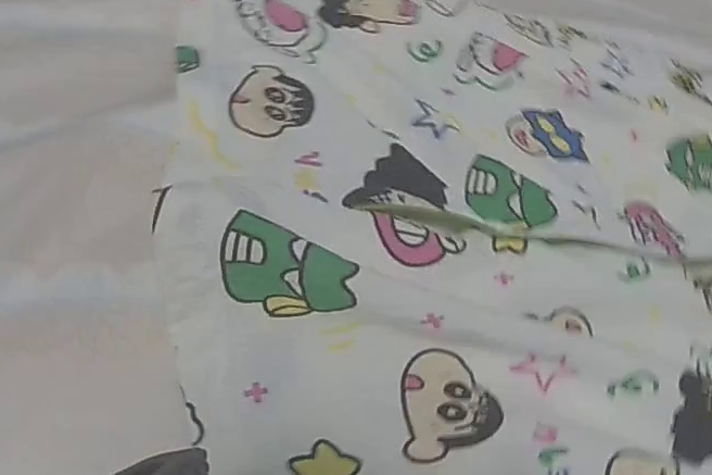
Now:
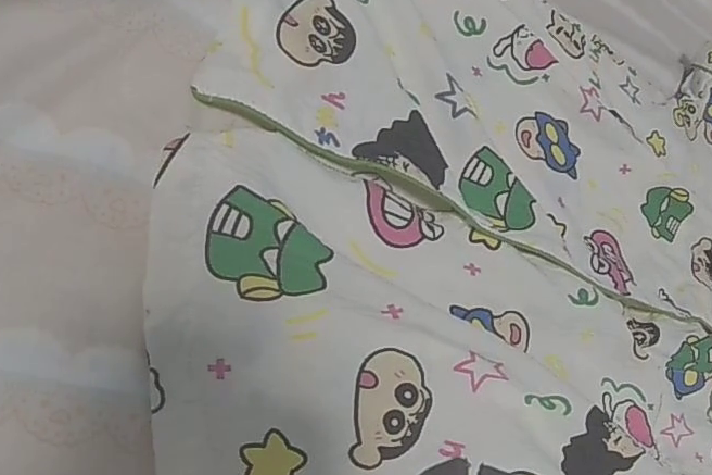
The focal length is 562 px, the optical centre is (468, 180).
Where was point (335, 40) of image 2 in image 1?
[293, 104]
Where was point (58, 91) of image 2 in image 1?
[30, 235]
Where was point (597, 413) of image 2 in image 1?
[691, 379]
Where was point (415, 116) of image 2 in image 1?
[396, 150]
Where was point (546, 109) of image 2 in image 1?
[532, 104]
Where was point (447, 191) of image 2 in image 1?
[455, 209]
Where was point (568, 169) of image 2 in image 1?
[575, 153]
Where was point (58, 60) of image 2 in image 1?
[23, 206]
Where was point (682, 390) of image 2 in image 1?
out of view
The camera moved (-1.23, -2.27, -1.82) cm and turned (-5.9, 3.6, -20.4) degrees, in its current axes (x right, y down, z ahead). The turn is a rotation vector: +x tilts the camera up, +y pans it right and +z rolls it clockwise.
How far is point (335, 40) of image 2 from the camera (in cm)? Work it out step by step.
Same point in image 1: (293, 104)
Lens distortion: small
With the camera's turn undone = (293, 104) rotated by (5.9, -3.6, 20.4) degrees = (299, -23)
Disparity in y = -23 - 40 = -63 px
Pixels from centre = -23 - 180 = -203 px
Depth = (focal length · move down - pixels from centre · move ahead) / disparity = (562 · (-2.27) - (-203) · (-1.82)) / (-63) = (-1275.74 - 369.46) / (-63) = -1645.2 / (-63) = 26.1 cm
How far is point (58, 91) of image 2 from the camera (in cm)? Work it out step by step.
Same point in image 1: (30, 235)
Lens distortion: too large to triangulate
Depth ≈ 18.0 cm
